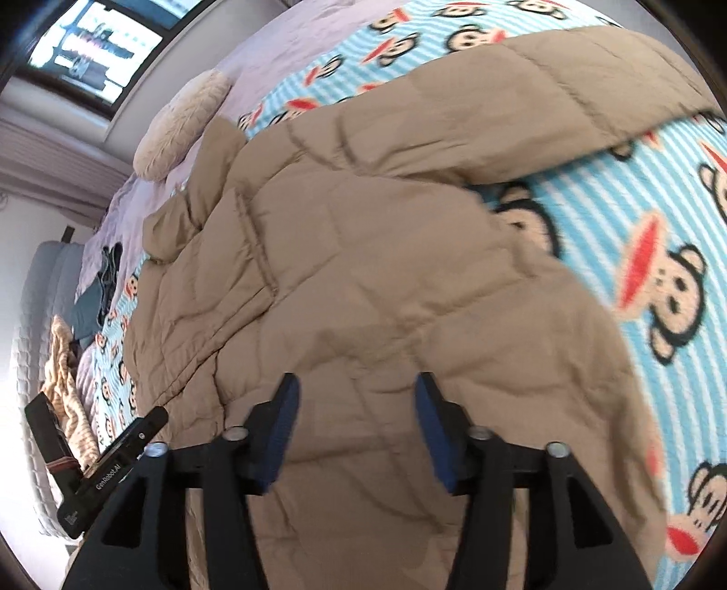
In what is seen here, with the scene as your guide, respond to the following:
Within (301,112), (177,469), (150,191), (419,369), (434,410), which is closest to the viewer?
(177,469)

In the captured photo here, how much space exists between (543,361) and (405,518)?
0.104 metres

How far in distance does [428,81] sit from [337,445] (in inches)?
11.14

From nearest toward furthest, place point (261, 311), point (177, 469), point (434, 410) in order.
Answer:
1. point (177, 469)
2. point (434, 410)
3. point (261, 311)

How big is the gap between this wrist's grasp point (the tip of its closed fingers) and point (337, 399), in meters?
0.032

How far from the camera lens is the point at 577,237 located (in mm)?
125

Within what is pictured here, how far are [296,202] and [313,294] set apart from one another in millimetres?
89

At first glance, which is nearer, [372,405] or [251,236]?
[372,405]

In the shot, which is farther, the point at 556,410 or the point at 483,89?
the point at 483,89

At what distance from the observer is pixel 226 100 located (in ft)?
1.531

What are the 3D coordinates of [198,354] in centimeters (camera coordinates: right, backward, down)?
(-16.2, -25.2, 4.6)

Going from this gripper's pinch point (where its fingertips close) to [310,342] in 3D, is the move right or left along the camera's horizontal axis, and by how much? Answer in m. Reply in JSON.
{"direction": "left", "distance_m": 0.030}

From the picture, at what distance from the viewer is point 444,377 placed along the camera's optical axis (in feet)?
0.427

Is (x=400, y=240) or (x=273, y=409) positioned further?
(x=400, y=240)

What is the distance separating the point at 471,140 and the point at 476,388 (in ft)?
0.481

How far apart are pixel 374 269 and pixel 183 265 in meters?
0.249

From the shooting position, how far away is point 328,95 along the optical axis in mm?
271

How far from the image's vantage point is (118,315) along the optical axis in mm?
513

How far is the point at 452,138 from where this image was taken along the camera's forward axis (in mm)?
149

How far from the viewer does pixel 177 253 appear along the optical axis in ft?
1.028

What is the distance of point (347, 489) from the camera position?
13.2 centimetres

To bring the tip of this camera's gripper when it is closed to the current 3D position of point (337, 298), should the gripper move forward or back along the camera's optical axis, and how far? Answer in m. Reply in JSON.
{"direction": "forward", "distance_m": 0.041}

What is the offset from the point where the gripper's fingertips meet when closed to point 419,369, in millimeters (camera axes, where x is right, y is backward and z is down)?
(31, -9, -6)

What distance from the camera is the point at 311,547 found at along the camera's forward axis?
0.428 feet

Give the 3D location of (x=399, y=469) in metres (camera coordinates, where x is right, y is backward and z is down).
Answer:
(0.022, -0.124, 0.081)

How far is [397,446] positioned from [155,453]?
11.0 cm

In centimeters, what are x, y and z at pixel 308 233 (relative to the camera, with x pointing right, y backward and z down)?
(-3.6, -20.0, -5.7)
